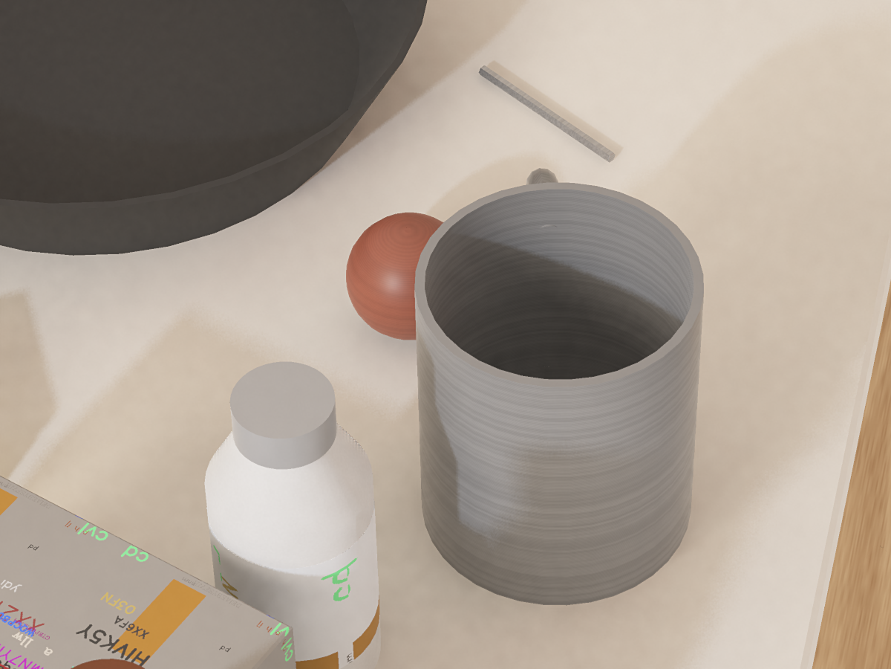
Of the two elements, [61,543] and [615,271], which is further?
[615,271]

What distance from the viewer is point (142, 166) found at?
3.709 ft

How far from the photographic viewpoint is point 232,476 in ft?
2.993

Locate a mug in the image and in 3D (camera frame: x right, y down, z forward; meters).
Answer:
[557, 447], at (0.033, 0.034, 0.940)

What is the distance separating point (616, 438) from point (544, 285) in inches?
3.32

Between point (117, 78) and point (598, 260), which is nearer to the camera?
point (598, 260)

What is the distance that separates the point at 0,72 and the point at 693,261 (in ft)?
1.072

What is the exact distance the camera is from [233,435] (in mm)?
909

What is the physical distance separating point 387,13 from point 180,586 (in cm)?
32.4

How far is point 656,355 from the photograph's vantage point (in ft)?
3.050

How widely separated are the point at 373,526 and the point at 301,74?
27.5cm

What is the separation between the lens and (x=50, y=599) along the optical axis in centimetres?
89.7

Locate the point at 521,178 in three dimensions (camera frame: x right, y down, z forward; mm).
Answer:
(27, -55, 1129)

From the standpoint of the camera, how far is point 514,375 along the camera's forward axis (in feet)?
3.034

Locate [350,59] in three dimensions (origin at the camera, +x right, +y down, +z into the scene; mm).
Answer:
(-35, -101, 1169)

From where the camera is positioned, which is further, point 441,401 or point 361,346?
point 361,346

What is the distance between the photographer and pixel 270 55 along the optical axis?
1171mm

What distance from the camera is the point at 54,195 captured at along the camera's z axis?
1121 mm
